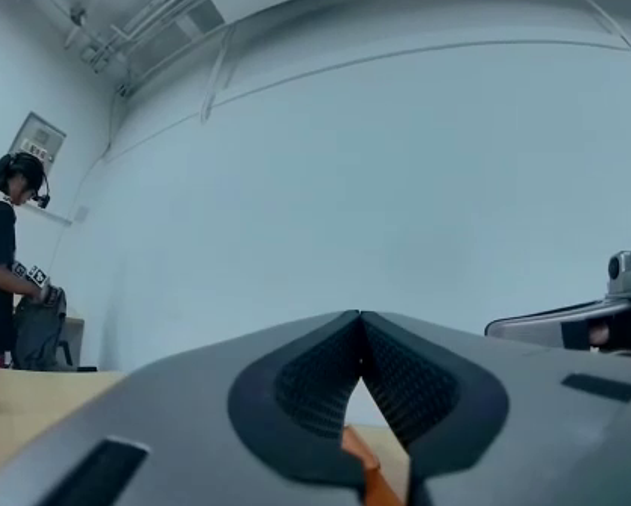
I want to know how far the spot at (414, 307) is from the camera. Report lengths in cm.

61.2

For this image, determine the depth of the spot at (163, 249). Report lengths in cm.

113.0

Please tell me the depth of the spot at (441, 290) as seen from the camera. Report lengths in cm.

58.7

What's the camera depth reading for the spot at (213, 169)? Report lengths in cm.

109.1

